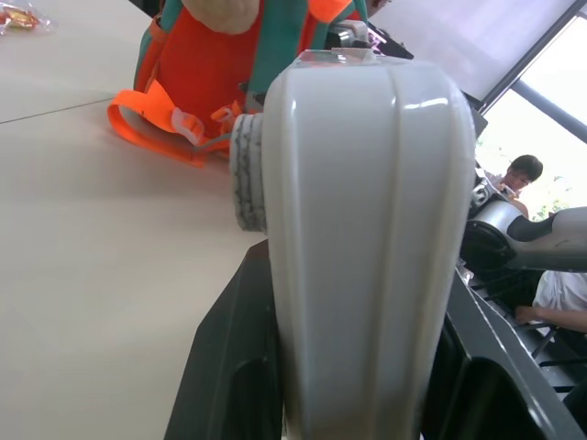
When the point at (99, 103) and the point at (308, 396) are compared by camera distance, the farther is the point at (99, 103).
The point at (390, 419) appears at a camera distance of 6.2cm.
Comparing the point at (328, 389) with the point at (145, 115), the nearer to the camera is the point at (328, 389).
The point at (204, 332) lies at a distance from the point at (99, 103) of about 39.2cm.
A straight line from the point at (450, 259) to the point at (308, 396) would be 3.3cm long.
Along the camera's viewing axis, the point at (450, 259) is 5.8cm out.
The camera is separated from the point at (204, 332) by 6.1cm.
